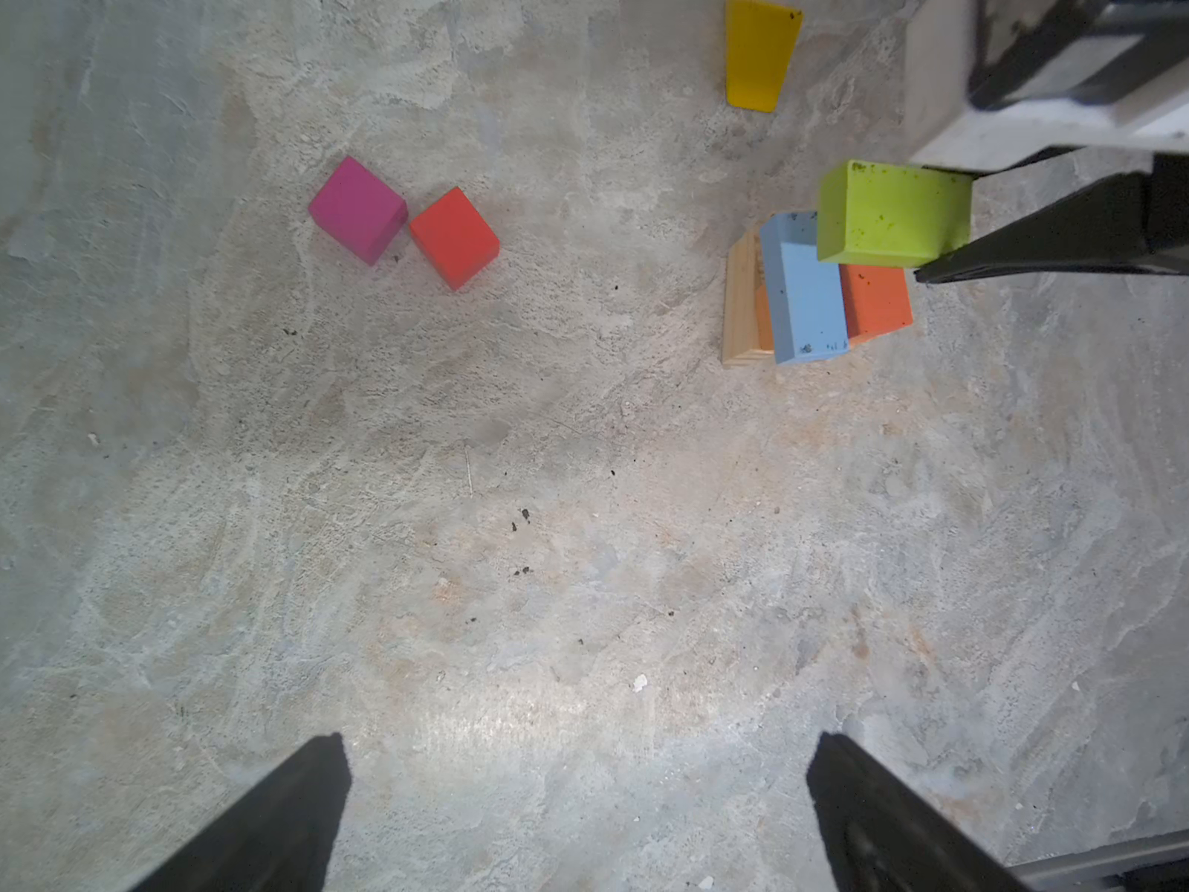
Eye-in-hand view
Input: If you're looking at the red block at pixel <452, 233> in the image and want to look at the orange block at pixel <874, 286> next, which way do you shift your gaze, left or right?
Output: right
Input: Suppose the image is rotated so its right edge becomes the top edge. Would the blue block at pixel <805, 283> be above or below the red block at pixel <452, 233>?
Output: above
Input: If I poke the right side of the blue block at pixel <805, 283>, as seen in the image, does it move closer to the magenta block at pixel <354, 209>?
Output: yes
